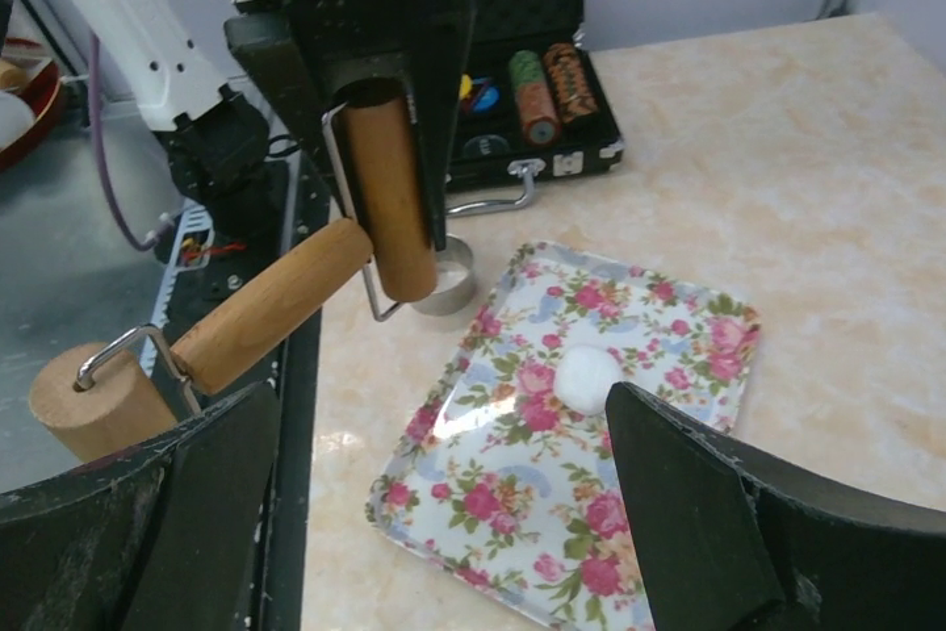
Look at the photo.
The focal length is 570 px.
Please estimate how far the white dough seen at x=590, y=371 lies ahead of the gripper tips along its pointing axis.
6.6 inches
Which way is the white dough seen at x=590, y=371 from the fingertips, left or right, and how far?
right: 4.1 inches
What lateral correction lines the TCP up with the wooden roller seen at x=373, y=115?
left: 1.1 inches
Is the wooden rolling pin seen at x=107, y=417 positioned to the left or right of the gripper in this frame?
left
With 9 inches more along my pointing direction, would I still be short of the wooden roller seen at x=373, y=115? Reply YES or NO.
NO
